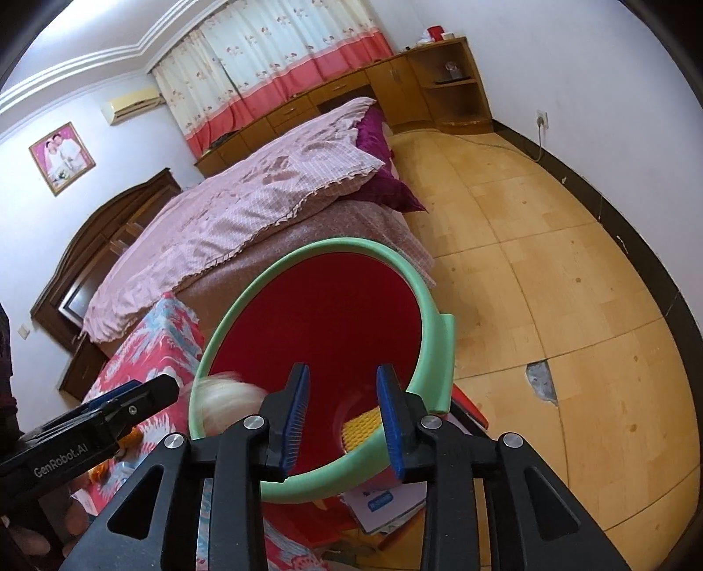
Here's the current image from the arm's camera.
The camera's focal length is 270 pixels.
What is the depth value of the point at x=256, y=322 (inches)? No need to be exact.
12 inches
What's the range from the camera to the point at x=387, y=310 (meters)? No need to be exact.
0.30 meters
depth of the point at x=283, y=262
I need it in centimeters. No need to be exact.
30 centimeters
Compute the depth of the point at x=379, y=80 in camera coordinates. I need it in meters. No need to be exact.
1.91 meters
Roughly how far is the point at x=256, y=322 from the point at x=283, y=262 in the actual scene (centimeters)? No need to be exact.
8 centimeters
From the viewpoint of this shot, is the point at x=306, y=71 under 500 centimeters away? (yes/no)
yes
